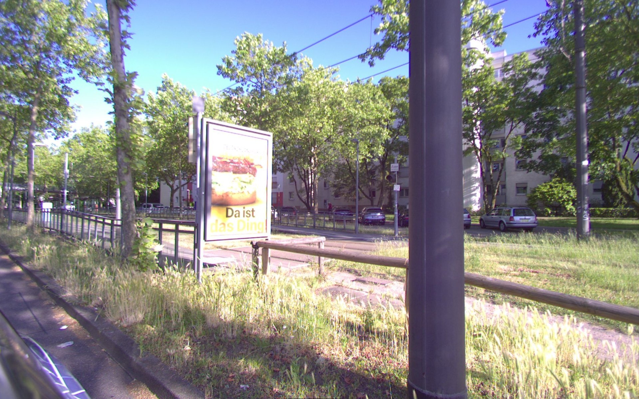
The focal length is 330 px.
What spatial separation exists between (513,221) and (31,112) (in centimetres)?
2680

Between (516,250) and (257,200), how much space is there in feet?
26.7

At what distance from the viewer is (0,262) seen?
8952mm

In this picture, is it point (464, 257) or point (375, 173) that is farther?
point (375, 173)

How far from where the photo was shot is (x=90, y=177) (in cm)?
5470

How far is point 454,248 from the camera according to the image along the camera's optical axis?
10611 mm

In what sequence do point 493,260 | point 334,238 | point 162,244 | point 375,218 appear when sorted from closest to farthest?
1. point 162,244
2. point 493,260
3. point 334,238
4. point 375,218

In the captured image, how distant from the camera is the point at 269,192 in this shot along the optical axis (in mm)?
6243

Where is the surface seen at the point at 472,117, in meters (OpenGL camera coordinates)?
(0.95, 0.47, -1.99)

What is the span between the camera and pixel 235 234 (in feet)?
18.4

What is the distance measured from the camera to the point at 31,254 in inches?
342

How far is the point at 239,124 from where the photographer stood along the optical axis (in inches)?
229

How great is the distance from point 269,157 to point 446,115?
182 inches

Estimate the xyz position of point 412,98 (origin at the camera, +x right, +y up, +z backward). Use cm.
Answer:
(61, 60, -207)

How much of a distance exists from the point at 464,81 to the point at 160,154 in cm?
3849

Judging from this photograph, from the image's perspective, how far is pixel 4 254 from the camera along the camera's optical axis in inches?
386

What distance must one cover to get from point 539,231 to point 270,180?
63.9ft

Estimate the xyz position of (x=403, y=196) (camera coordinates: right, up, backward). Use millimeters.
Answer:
(12479, 213, -46310)

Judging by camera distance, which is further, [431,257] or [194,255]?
[194,255]

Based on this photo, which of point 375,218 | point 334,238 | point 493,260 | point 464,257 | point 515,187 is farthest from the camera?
point 515,187

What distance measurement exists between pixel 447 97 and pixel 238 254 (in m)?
8.45

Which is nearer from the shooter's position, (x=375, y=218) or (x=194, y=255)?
(x=194, y=255)

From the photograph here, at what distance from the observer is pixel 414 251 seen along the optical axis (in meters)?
9.87
